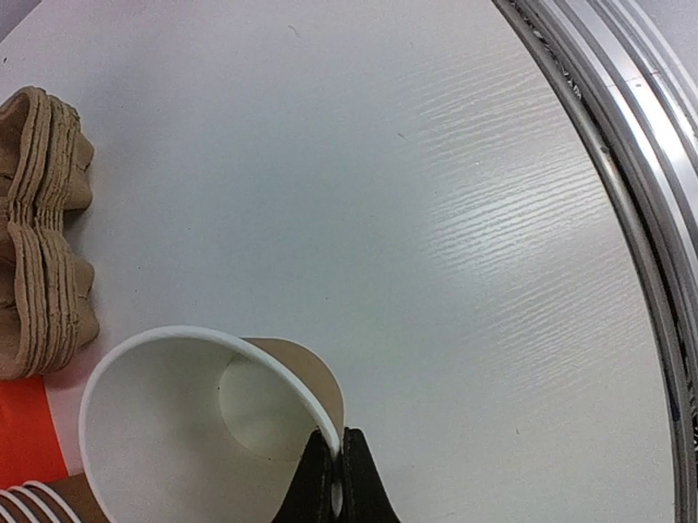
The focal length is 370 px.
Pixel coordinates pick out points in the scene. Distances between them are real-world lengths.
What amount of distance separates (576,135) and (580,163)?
0.019 m

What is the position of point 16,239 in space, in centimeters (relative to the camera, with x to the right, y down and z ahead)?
(-20.0, -1.0, 17.1)

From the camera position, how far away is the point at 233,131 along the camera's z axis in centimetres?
24.1

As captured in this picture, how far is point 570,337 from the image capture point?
18.1 centimetres

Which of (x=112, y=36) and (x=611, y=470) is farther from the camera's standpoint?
(x=112, y=36)

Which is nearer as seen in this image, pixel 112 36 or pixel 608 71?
pixel 608 71

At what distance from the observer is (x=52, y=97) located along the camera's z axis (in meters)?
0.207

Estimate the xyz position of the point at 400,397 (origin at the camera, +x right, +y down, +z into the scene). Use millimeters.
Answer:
(35, 80, 197)

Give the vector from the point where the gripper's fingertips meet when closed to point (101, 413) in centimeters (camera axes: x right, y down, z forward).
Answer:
(-7.5, -0.2, 0.2)

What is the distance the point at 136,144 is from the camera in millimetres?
260

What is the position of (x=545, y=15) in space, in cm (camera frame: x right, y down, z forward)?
(14.9, -17.2, 20.0)

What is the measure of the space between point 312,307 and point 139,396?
4.66 inches

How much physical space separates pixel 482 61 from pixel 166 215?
0.242 meters

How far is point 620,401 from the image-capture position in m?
0.168

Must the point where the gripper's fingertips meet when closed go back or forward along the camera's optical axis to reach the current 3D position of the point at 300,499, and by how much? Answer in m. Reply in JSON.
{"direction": "back", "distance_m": 0.032}

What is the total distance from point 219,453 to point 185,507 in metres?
0.038

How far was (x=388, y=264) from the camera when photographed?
20.8 centimetres

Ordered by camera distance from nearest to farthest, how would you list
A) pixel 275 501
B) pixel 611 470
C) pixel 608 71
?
pixel 275 501, pixel 611 470, pixel 608 71

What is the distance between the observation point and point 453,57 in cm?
21.5

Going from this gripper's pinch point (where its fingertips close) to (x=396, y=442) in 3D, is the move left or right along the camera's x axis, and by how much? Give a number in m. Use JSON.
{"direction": "right", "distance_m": 0.034}

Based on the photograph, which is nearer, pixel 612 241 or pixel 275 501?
pixel 275 501

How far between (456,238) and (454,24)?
0.155 meters

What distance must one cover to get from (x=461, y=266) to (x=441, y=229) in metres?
0.024

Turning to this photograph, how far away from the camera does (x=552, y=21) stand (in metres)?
0.198

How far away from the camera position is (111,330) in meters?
0.244

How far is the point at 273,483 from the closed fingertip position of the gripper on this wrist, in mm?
74

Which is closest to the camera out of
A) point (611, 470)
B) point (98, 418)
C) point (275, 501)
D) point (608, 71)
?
point (98, 418)
